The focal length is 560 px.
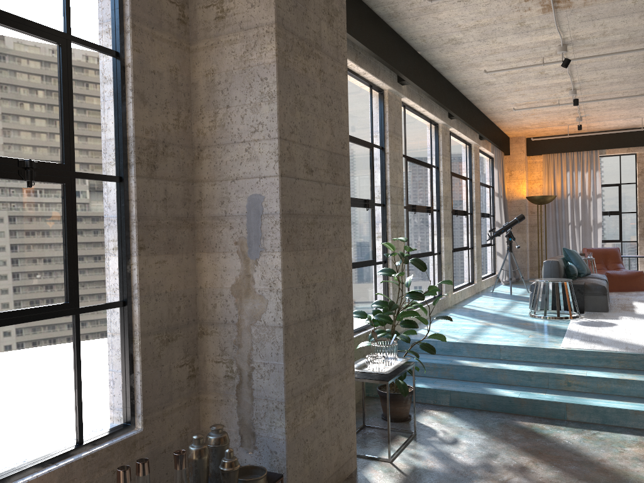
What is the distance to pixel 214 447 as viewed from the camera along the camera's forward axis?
2688 mm

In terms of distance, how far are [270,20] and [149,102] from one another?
0.77m

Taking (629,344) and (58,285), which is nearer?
(58,285)

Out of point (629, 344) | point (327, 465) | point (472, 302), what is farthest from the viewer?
point (472, 302)

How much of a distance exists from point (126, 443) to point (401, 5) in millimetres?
4293

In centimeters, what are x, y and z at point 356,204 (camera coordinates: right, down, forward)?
(34, -36, 545)

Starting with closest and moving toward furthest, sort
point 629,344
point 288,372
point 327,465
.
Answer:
1. point 288,372
2. point 327,465
3. point 629,344

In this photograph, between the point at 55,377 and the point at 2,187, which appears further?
the point at 55,377

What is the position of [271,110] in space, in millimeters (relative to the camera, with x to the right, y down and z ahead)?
(-268, -695, 2955)

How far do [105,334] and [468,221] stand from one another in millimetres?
8062

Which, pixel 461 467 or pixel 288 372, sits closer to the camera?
pixel 288 372

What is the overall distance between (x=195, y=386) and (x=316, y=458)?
0.82 meters

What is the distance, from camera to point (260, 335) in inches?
119

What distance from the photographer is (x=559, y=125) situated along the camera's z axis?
36.9 ft

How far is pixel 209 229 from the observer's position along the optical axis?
3.16 metres

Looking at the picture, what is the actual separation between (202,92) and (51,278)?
52.6 inches

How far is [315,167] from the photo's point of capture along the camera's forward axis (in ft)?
10.8

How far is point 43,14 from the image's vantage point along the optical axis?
2.43 metres

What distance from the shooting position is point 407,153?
6.89 m

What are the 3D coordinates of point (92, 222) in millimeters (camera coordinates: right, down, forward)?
(-1089, -88, 2649)

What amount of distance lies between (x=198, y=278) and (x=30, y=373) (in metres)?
1.06

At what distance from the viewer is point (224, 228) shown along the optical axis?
122 inches

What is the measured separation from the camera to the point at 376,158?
19.5ft
